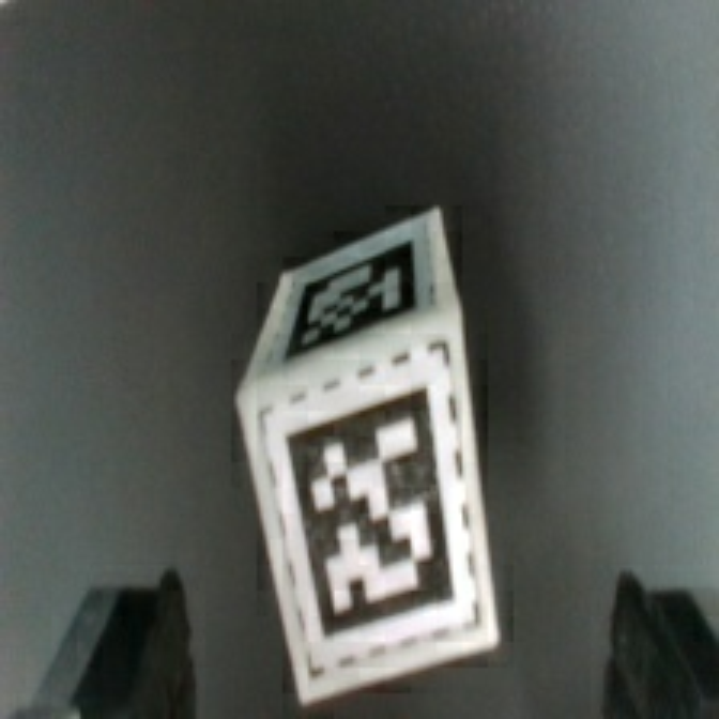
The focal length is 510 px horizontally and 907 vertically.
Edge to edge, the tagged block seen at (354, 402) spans 1.2 inches.
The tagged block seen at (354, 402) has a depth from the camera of 2.7 inches.
